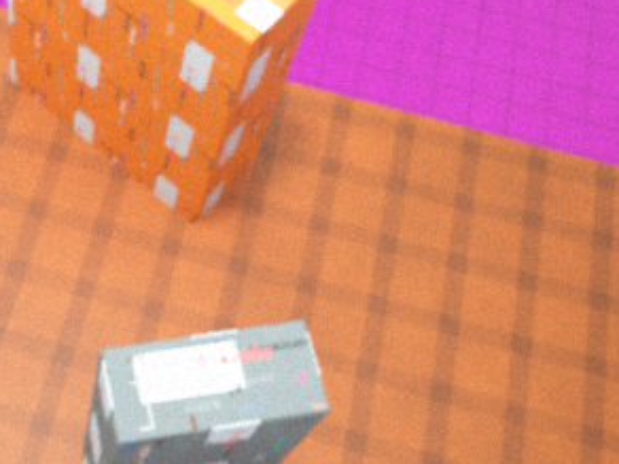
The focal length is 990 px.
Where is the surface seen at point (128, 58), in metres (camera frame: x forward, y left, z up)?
(0.555, 0.101, 0.099)

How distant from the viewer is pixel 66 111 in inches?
25.60

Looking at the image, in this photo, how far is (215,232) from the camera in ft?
2.156

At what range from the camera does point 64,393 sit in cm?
58.6

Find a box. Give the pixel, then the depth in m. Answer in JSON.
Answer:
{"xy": [149, 9], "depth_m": 0.509}

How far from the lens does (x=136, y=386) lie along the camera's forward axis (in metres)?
0.405

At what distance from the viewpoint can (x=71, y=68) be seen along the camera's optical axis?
605mm

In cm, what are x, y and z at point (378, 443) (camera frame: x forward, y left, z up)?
(62.3, -3.7, -12.5)

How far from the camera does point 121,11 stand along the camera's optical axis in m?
0.525

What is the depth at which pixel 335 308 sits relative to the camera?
2.148 feet

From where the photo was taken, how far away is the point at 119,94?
590 mm
